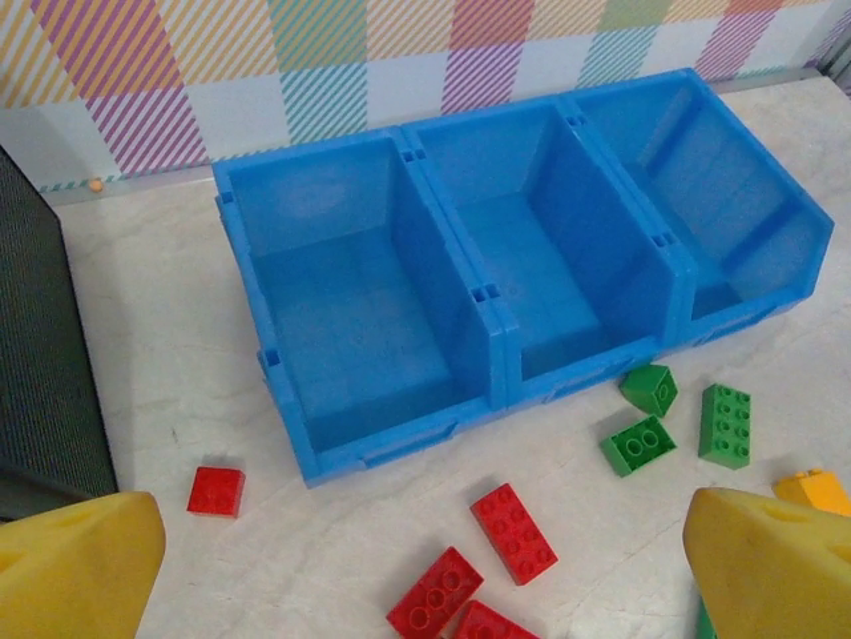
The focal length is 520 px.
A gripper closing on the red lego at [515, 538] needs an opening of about 0.033 metres.
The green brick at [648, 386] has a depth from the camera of 0.431 metres.
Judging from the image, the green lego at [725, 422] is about 0.067 metres long.
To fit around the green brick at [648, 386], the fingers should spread 0.042 metres.
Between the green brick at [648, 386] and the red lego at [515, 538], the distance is 0.168 metres.
